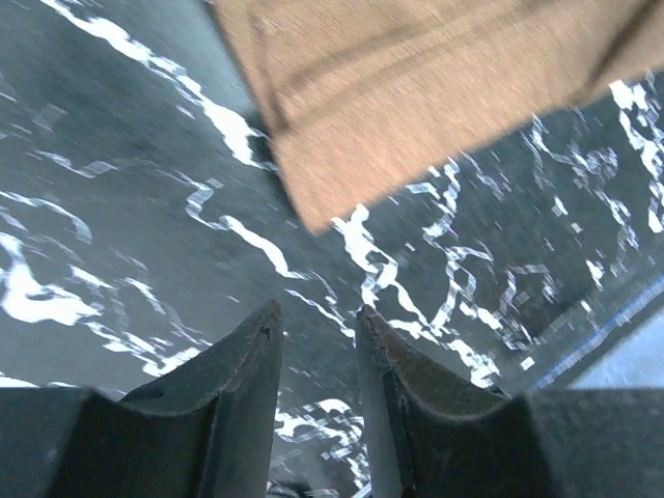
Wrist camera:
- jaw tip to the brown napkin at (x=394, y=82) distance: 12.4 cm
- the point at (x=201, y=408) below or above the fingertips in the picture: below
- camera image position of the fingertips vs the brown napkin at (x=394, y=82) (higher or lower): lower
